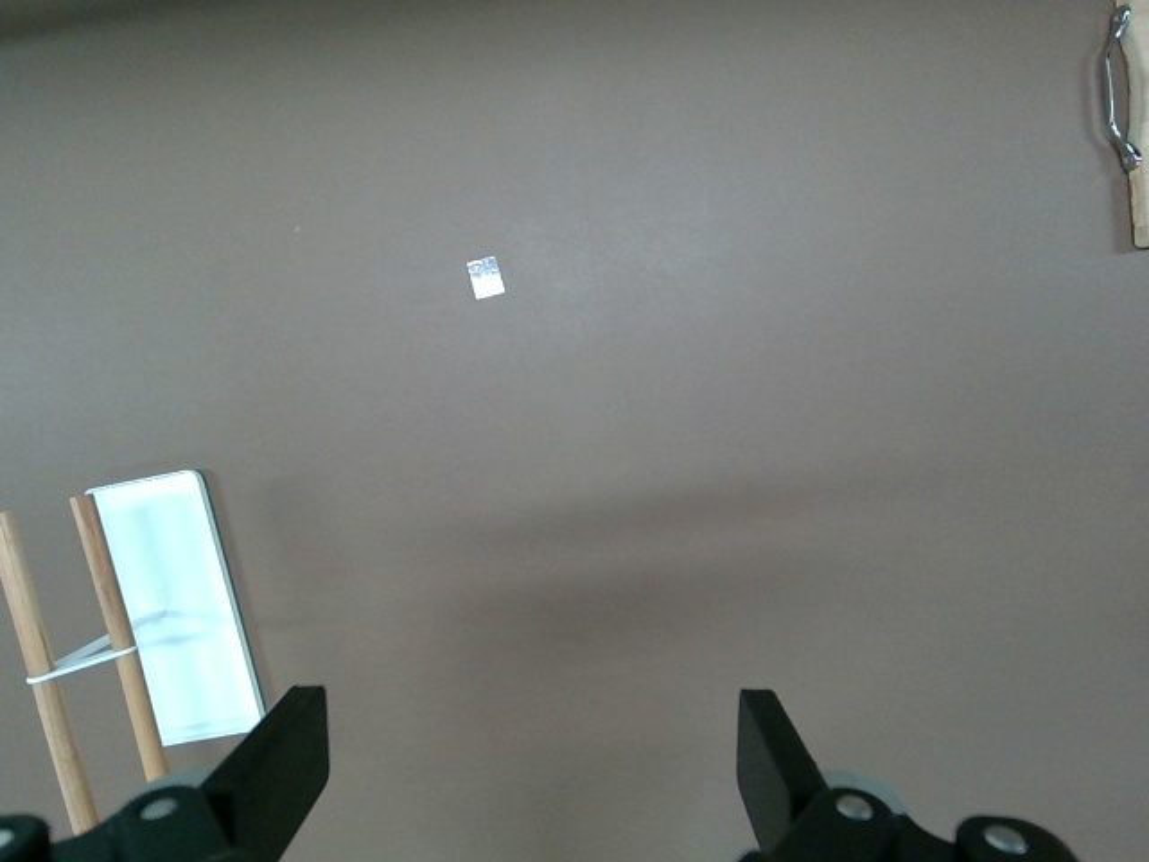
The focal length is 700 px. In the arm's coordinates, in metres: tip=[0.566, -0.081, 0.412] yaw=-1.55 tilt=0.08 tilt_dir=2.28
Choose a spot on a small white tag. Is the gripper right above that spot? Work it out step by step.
Small white tag: pixel (485, 270)
Spot straight below the gripper: (600, 443)
Error right in the image ≈ -0.091 m
Error up in the image ≈ 0.142 m
Image right, in the arm's axes = (cos(yaw), sin(yaw)) = (cos(-1.55), sin(-1.55)) = (0.021, -1.000)
Image up, in the arm's axes = (-sin(yaw), cos(yaw)) = (1.000, 0.021)
Move = error right × image right + error up × image up = -0.091 × (0.021, -1.000) + 0.142 × (1.000, 0.021) = (0.140, 0.094) m
Goal = tip + move = (0.566, -0.081) + (0.140, 0.094) = (0.706, 0.013) m
Length of the move = √(0.140² + 0.094²) = 0.169 m
Lined up (within 0.02 m)? 0.169 ≥ 0.02, so no
